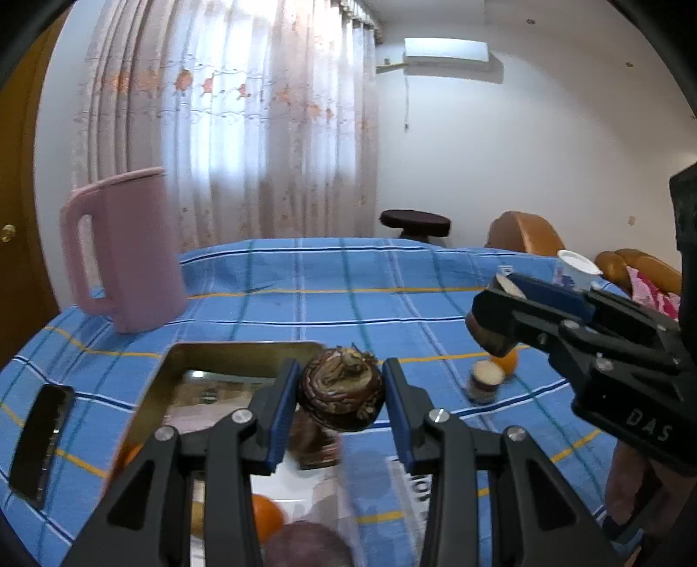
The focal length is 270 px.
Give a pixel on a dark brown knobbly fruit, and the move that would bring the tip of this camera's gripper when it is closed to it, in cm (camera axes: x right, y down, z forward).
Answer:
[342, 399], offset (0.1, 0.5, -3.1)

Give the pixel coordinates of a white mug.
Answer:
(577, 268)

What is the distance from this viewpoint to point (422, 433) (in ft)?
0.238

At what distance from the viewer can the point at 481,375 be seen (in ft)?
0.699

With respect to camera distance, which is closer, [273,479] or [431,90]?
[273,479]

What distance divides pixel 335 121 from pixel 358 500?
2.101m

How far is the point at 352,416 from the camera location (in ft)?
0.325

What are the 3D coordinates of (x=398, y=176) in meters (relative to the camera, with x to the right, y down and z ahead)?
(0.564, -1.188, 2.377)

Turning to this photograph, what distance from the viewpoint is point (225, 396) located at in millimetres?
218

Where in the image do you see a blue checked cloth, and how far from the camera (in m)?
[348,300], 0.386 m

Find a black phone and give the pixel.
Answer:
[42, 441]

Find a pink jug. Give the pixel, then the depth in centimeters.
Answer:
(126, 253), 25.6 centimeters

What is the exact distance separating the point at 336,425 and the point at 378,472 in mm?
100

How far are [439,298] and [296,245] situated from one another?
0.821 ft

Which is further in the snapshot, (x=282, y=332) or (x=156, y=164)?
(x=156, y=164)

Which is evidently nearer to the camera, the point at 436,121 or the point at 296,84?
the point at 296,84

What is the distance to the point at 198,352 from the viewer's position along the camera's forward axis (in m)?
0.222

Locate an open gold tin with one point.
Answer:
(191,356)

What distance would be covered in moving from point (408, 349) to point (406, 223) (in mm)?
1877

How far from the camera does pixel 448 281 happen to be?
42.8 cm

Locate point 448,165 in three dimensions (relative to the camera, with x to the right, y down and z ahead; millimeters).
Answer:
(1014, -1249, 2151)

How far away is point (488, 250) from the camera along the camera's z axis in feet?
1.530

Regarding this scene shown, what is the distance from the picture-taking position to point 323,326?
331mm
